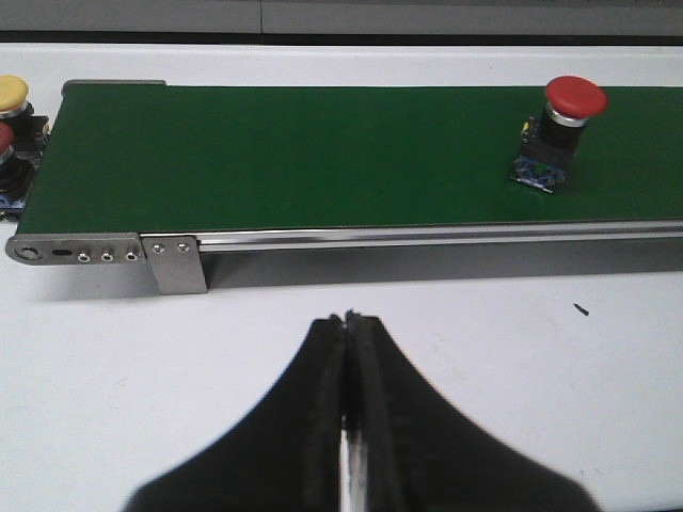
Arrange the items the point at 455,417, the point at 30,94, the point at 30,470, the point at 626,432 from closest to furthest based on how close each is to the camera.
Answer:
the point at 455,417, the point at 30,470, the point at 626,432, the point at 30,94

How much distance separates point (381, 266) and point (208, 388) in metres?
0.16

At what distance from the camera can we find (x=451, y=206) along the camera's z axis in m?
0.38

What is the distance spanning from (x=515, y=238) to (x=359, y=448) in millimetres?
316

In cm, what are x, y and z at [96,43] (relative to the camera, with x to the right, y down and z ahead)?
(-26.5, -20.4, 57.0)

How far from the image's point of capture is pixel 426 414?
0.08 meters

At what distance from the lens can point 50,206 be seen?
34.5 centimetres

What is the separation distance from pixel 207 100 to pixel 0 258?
198 mm

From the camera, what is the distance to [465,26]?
617mm

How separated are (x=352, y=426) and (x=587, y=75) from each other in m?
0.62

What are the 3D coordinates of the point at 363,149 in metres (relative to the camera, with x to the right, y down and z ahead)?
(0.016, -0.064, 0.407)

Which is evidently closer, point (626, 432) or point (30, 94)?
point (626, 432)

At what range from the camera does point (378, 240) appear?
365 millimetres

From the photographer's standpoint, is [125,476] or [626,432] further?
[626,432]

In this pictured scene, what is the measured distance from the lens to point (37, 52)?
0.55 meters

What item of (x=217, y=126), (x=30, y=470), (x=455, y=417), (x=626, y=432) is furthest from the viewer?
(x=217, y=126)

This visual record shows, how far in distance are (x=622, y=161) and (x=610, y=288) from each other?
0.334ft

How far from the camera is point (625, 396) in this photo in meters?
0.37

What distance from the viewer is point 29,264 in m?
0.34

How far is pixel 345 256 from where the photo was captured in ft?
1.40

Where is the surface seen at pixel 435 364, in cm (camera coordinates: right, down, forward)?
(6.7, 9.5, 37.6)

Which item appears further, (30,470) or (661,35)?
(661,35)

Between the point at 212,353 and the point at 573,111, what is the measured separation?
0.30 meters
